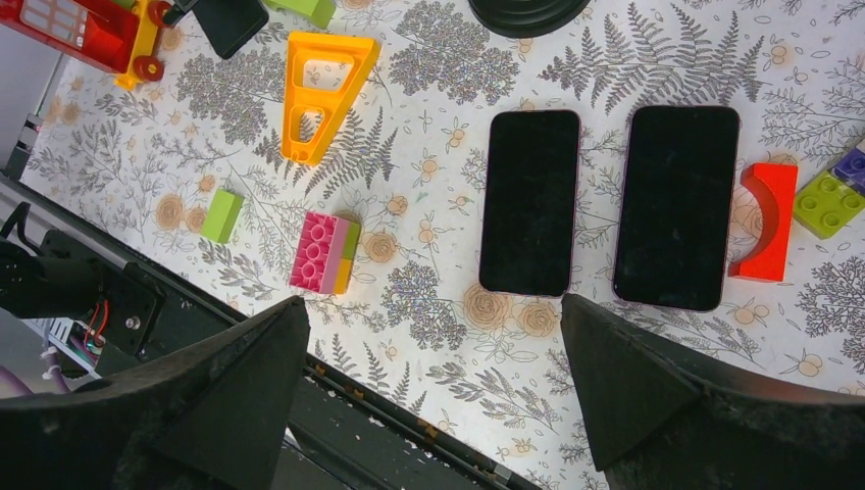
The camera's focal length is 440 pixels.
**Hauling the black phone at pixel (526, 240) over to the orange arch block at pixel (767, 178), which side of the black phone at pixel (526, 240) is the leading side, left or right?
Options: left | right**
right

**If the image gets a direction arrow showing which way the gripper must move to reach the orange arch block at pixel (767, 178), does it point left or right?
Options: right | left**
right

